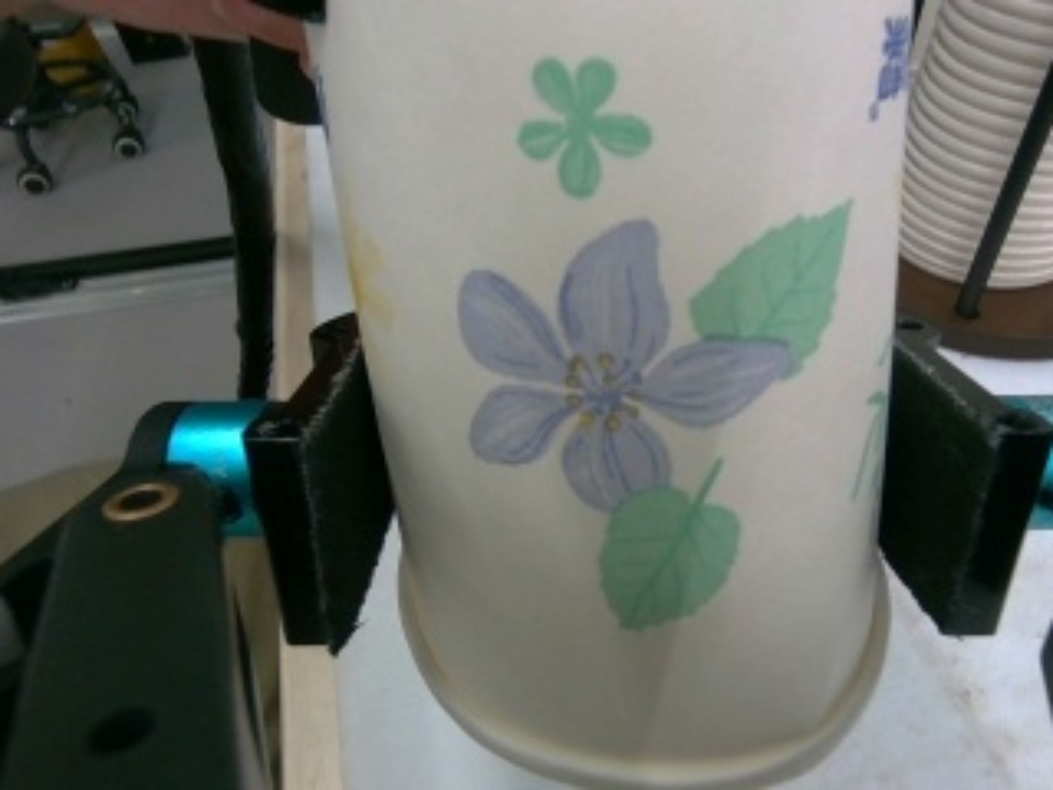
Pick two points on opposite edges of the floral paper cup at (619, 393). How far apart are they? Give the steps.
True size ≈ 5.6 cm
Edges: (376, 393), (886, 393)
Apparent size = 886 - 376 = 510 px
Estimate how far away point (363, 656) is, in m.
0.181
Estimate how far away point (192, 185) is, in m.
1.472
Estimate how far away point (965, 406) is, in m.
0.077
